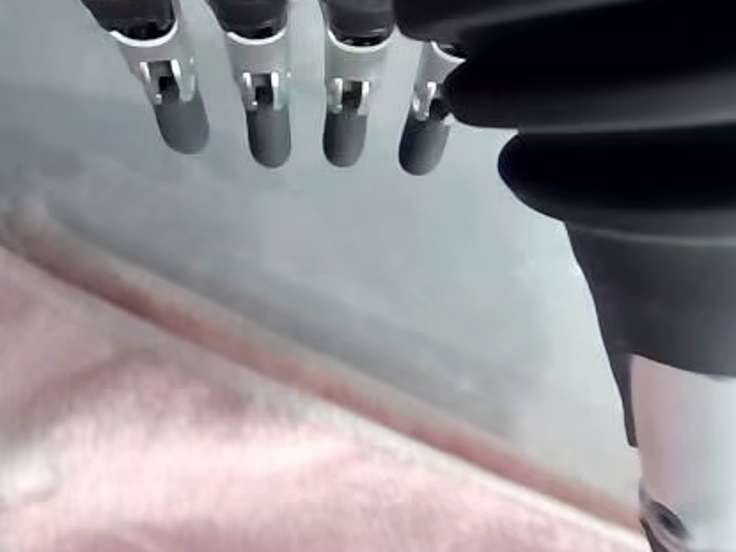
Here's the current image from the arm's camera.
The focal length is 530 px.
Query: Depth check: is pixel 653,336 in front of pixel 274,16 from the camera's point of view?
Result: Yes
Query: Give me the depth of pixel 669,334. Tell me briefly.
Result: Approximately 6.9 cm.
Query: From the camera's point of view, is pixel 460,31 more than 9 cm away?
Result: No
Query: From where this photo was taken, how far away is pixel 637,339? Tell me briefly.
Result: Roughly 7.4 cm.
